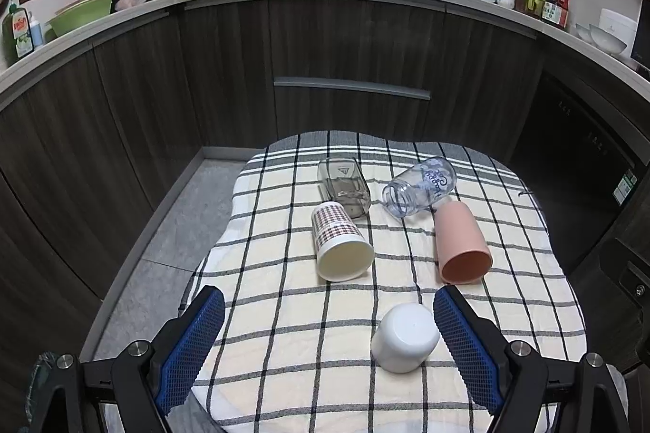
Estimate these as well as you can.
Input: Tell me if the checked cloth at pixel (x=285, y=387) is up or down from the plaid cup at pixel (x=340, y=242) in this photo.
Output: down
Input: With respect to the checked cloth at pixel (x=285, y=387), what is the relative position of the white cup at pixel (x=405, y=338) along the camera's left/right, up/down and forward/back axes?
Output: 0.121m to the right, 0.069m up and 0.017m back
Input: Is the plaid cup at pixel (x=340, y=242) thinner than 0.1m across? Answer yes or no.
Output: yes
